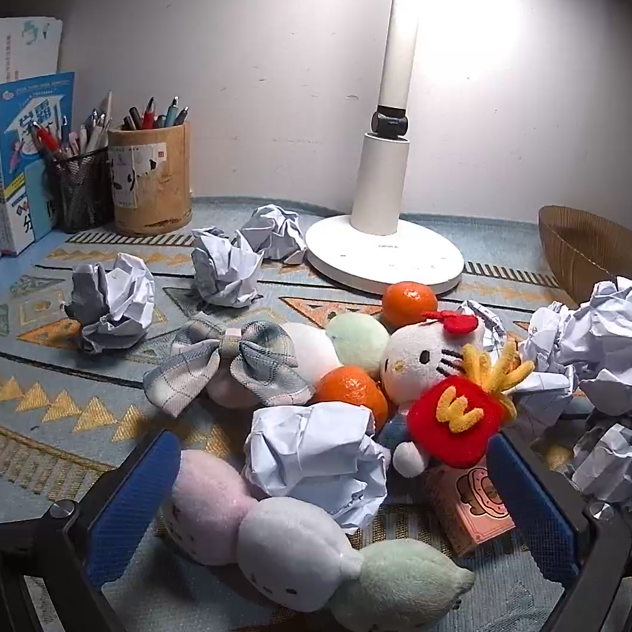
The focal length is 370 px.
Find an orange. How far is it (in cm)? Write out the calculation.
Position in the image: (346, 383)
Opposite edges: (321, 377), (387, 407)
Span in the image = √((387 - 321)² + (407 - 377)²) = 72 px
Real span ≈ 3.5 cm
Distance from the camera = focal length · real span / span in the image = 370 · 3.5 / 72 = 18.0 cm
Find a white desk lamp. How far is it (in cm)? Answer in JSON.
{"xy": [369, 251], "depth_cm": 33.5}
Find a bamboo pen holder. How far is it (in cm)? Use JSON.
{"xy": [150, 159], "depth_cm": 31.7}
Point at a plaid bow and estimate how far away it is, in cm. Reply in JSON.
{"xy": [256, 353], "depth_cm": 17.2}
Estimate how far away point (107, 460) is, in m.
0.154
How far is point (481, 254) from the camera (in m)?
0.401
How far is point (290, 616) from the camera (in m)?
0.109
